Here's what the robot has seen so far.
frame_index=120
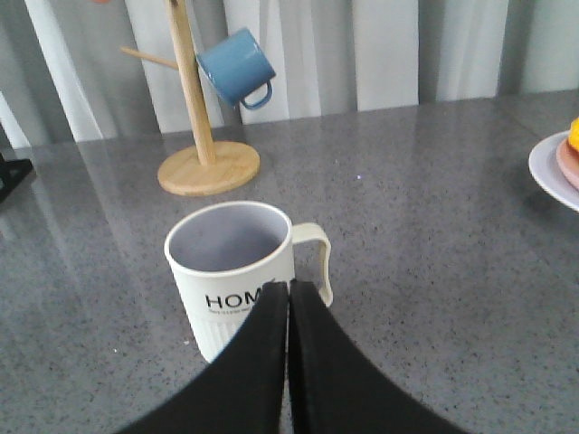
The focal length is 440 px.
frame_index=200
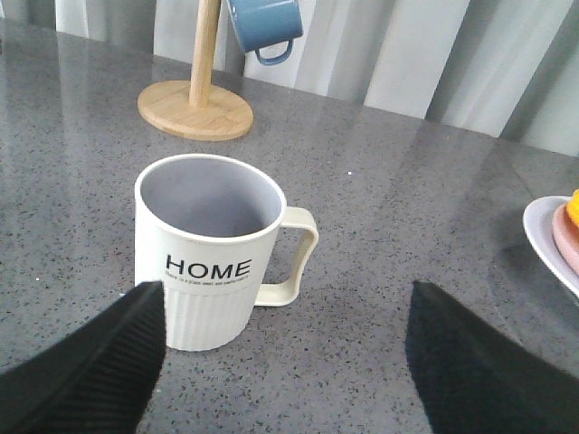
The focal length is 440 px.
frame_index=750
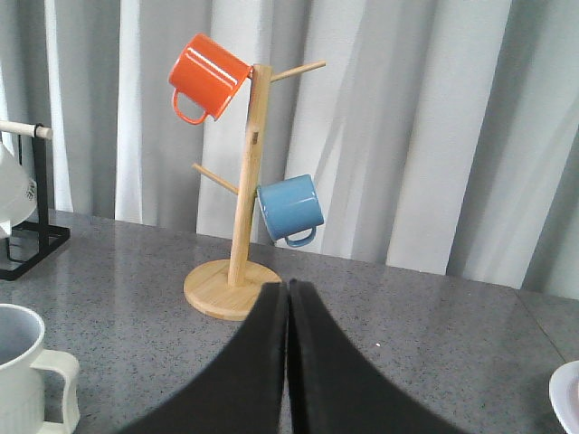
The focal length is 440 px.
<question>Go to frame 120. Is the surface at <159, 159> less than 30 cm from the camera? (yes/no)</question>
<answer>no</answer>
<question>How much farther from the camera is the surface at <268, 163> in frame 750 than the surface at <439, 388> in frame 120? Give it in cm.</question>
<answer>42.1 cm</answer>
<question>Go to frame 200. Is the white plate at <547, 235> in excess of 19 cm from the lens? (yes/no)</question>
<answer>yes</answer>
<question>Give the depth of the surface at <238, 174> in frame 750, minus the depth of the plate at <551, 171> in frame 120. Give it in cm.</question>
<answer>25.0 cm</answer>
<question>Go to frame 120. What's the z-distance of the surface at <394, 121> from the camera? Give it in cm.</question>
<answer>64.4 cm</answer>
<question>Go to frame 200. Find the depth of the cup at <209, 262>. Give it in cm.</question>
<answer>22.2 cm</answer>
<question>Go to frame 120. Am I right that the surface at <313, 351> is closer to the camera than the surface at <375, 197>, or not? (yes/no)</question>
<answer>yes</answer>
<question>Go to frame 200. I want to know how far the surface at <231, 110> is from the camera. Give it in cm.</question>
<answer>52.0 cm</answer>
